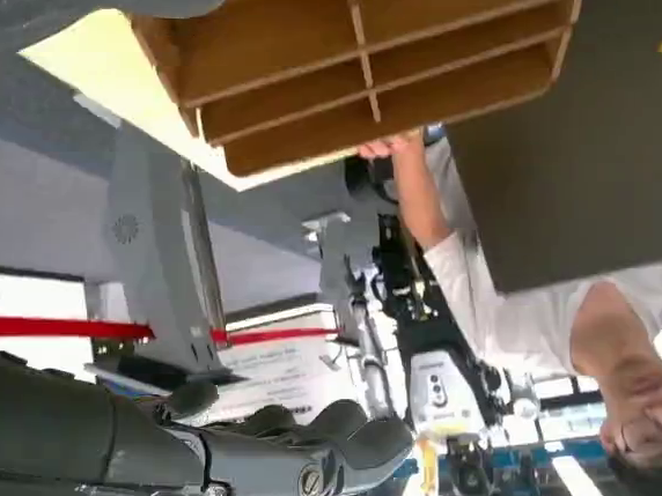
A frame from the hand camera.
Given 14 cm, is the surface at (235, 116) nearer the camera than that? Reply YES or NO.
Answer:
NO.
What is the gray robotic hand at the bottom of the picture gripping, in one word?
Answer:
Nothing
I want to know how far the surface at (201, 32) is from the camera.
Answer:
27.5 cm.
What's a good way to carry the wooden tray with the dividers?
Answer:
Keep it level, supporting both sides.
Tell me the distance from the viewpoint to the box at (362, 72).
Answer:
27.8 cm.
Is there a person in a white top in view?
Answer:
Yes, someone in a white top is on the right side, appearing upside down.
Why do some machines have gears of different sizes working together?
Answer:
Gears of different sizes let a machine trade speed for turning force, or the other way around.
